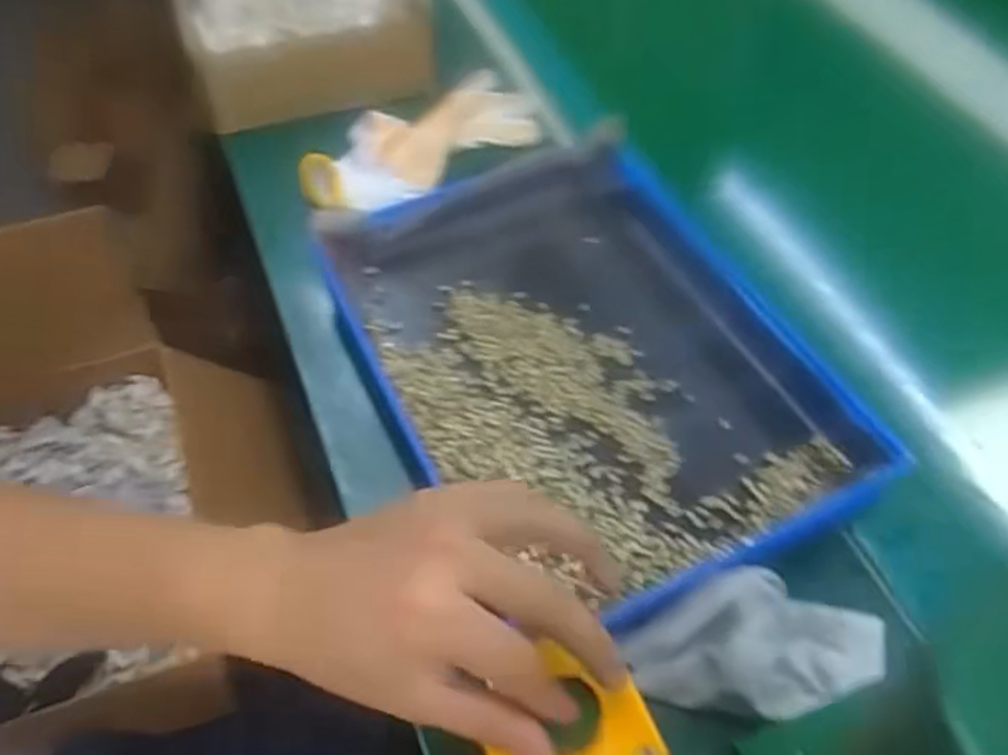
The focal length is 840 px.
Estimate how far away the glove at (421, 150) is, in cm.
68.5
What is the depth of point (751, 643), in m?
0.390
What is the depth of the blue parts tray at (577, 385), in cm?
52.1
